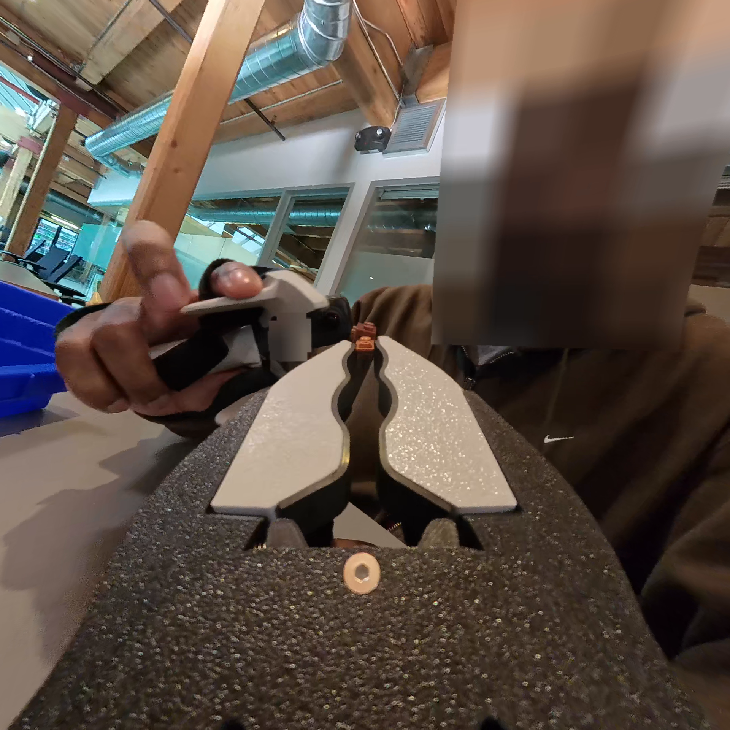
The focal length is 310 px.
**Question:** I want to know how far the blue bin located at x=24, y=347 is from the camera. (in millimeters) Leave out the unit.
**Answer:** 299

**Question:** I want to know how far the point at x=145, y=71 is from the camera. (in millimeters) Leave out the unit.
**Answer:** 3694

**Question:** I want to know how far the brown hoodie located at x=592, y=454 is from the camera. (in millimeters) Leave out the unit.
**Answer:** 294

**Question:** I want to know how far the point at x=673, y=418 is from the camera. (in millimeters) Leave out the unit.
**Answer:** 272

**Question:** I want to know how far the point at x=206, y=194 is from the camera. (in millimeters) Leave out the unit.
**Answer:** 4120

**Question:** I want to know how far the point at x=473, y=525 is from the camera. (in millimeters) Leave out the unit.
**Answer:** 60

